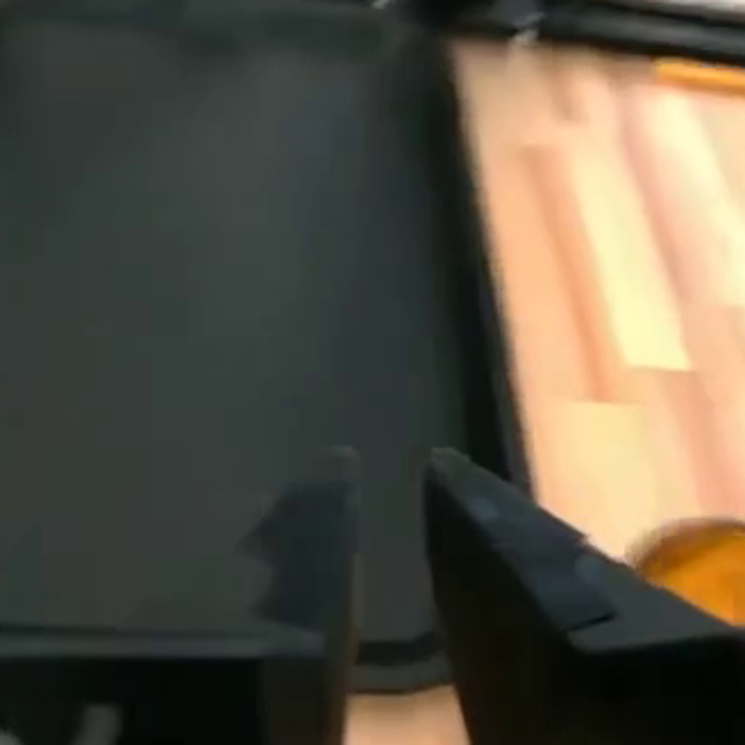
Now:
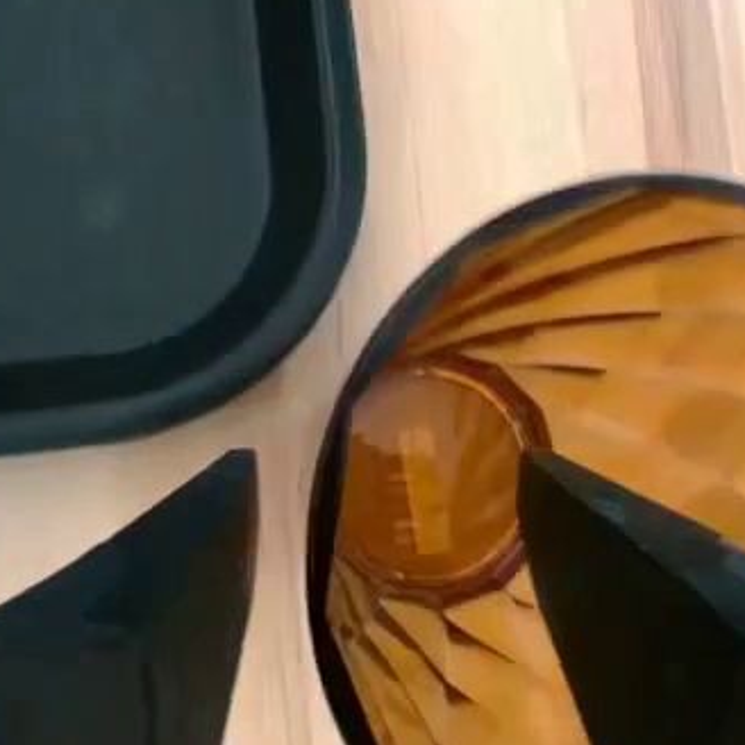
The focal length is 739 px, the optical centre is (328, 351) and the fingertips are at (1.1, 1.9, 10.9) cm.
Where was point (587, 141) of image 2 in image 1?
[662, 505]
